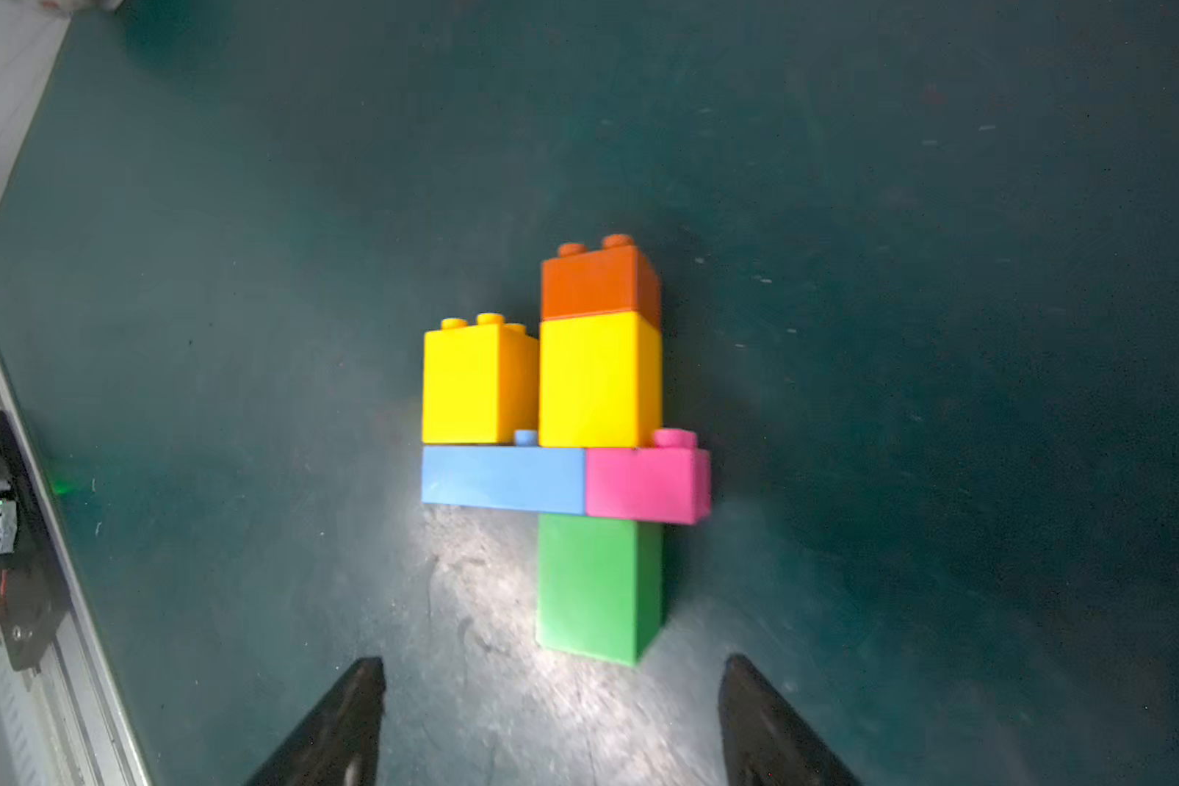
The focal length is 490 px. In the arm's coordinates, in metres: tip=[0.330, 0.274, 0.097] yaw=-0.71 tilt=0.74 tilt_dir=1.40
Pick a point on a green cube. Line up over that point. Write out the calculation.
Green cube: pixel (599, 585)
Going straight down, the gripper lands at: (619, 622)
Offset right in the image ~ -0.006 m
Offset up in the image ~ 0.009 m
Image right, in the arm's axes = (cos(yaw), sin(yaw)) = (cos(-0.71), sin(-0.71)) = (0.758, -0.652)
Image up, in the arm's axes = (-sin(yaw), cos(yaw)) = (0.652, 0.758)
Move = offset right * image right + offset up * image up = -0.006 * (0.758, -0.652) + 0.009 * (0.652, 0.758) = (0.001, 0.011) m
Goal = tip + move = (0.330, 0.274) + (0.001, 0.011) = (0.331, 0.285) m
Length of the move = sqrt(0.001**2 + 0.011**2) = 0.011 m
Lined up already (within 0.02 m)? 0.011 < 0.02, so yes
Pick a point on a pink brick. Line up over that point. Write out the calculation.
Pink brick: pixel (649, 484)
Going straight down, the gripper lands at: (619, 622)
Offset right in the image ~ 0.011 m
Offset up in the image ~ 0.037 m
Image right, in the arm's axes = (cos(yaw), sin(yaw)) = (cos(-0.71), sin(-0.71)) = (0.758, -0.652)
Image up, in the arm's axes = (-sin(yaw), cos(yaw)) = (0.652, 0.758)
Move = offset right * image right + offset up * image up = 0.011 * (0.758, -0.652) + 0.037 * (0.652, 0.758) = (0.032, 0.021) m
Goal = tip + move = (0.330, 0.274) + (0.032, 0.021) = (0.362, 0.295) m
Length of the move = sqrt(0.032**2 + 0.021**2) = 0.038 m
Lined up already (within 0.02 m)? 0.038 >= 0.02, so no
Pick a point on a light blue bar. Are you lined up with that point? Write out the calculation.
Light blue bar: pixel (502, 480)
Going straight down, the gripper lands at: (619, 622)
Offset right in the image ~ -0.037 m
Offset up in the image ~ 0.039 m
Image right, in the arm's axes = (cos(yaw), sin(yaw)) = (cos(-0.71), sin(-0.71)) = (0.758, -0.652)
Image up, in the arm's axes = (-sin(yaw), cos(yaw)) = (0.652, 0.758)
Move = offset right * image right + offset up * image up = -0.037 * (0.758, -0.652) + 0.039 * (0.652, 0.758) = (-0.003, 0.054) m
Goal = tip + move = (0.330, 0.274) + (-0.003, 0.054) = (0.327, 0.328) m
Length of the move = sqrt((-0.003)**2 + 0.054**2) = 0.054 m
Lined up (within 0.02 m)? 0.054 >= 0.02, so no
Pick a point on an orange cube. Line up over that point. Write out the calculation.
Orange cube: pixel (599, 286)
Going straight down, the gripper lands at: (619, 622)
Offset right in the image ~ -0.002 m
Offset up in the image ~ 0.094 m
Image right, in the arm's axes = (cos(yaw), sin(yaw)) = (cos(-0.71), sin(-0.71)) = (0.758, -0.652)
Image up, in the arm's axes = (-sin(yaw), cos(yaw)) = (0.652, 0.758)
Move = offset right * image right + offset up * image up = -0.002 * (0.758, -0.652) + 0.094 * (0.652, 0.758) = (0.060, 0.073) m
Goal = tip + move = (0.330, 0.274) + (0.060, 0.073) = (0.390, 0.347) m
Length of the move = sqrt(0.060**2 + 0.073**2) = 0.094 m
Lined up already (within 0.02 m)? 0.094 >= 0.02, so no
